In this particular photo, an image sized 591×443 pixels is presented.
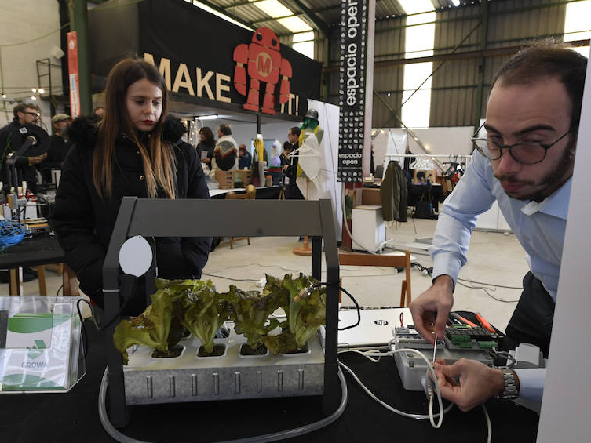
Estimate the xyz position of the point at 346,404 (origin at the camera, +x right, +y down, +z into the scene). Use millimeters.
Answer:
(103, 368, 782)

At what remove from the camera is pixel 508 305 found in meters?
3.45

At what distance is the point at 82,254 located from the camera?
141cm

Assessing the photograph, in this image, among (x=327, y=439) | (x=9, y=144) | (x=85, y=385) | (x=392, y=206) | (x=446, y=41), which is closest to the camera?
(x=327, y=439)

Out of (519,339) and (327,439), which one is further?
(519,339)

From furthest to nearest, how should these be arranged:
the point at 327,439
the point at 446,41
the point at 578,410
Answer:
1. the point at 446,41
2. the point at 327,439
3. the point at 578,410

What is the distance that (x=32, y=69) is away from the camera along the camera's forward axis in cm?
923

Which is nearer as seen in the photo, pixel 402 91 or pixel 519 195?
pixel 519 195

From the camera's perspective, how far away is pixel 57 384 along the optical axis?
83cm

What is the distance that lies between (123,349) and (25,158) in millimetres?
2891

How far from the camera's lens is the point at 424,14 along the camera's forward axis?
479 inches

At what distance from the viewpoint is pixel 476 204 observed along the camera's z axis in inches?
50.1

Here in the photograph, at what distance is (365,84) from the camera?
4.95 meters

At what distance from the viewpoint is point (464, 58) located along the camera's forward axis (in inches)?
435

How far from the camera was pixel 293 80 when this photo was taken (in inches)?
386

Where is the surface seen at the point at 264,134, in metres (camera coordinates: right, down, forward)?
(-1.04, -3.00, 13.44)

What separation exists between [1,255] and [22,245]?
10.4 inches

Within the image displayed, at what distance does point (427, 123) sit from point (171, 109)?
8166 mm

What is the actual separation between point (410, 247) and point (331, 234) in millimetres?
5066

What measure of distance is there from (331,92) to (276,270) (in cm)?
1097

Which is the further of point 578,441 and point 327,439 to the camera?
point 327,439

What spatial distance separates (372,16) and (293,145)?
2.06 meters

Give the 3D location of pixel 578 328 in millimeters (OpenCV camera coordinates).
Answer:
(257, 98, 343)
